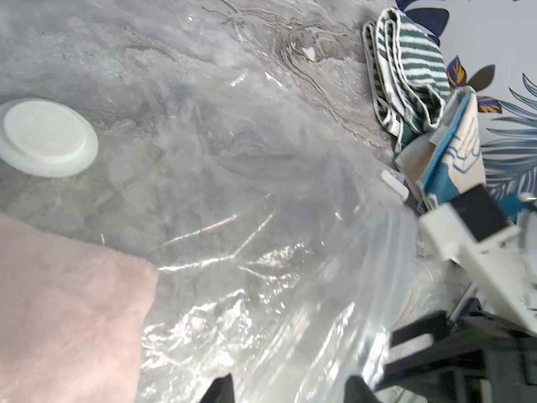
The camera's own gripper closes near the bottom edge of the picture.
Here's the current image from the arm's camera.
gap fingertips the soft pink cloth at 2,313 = 19 centimetres.
